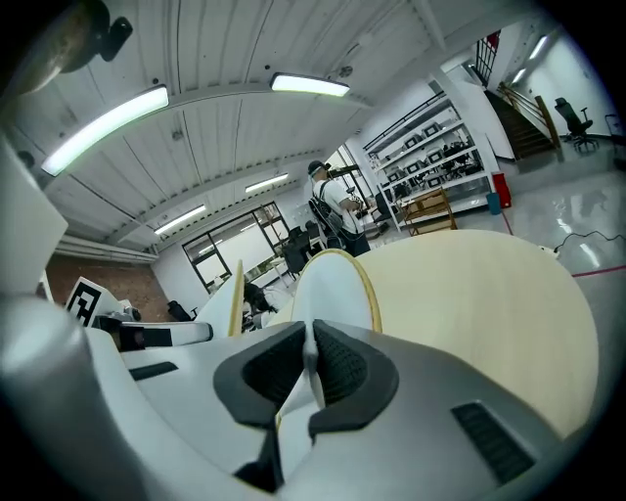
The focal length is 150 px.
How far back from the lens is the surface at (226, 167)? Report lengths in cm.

It's 250.2 cm away.

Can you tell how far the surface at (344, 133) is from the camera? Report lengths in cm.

329.3 cm from the camera.

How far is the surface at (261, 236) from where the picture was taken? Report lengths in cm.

Estimated at 484.5 cm.

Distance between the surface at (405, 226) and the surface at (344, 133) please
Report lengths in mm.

Approximately 2821 mm.

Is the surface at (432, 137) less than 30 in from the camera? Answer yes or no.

no

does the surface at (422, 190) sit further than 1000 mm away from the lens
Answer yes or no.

yes

